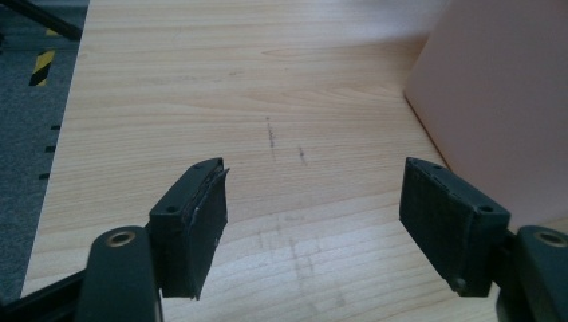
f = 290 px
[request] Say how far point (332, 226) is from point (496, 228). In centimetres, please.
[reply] Around 13 cm
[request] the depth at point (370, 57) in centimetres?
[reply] Around 29 cm
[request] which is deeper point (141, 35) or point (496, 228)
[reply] Point (141, 35)
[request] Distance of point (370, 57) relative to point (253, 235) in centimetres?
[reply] Around 21 cm
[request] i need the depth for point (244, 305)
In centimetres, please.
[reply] Around 16 cm
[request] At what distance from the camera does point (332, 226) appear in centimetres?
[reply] Around 19 cm
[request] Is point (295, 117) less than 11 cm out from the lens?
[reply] No
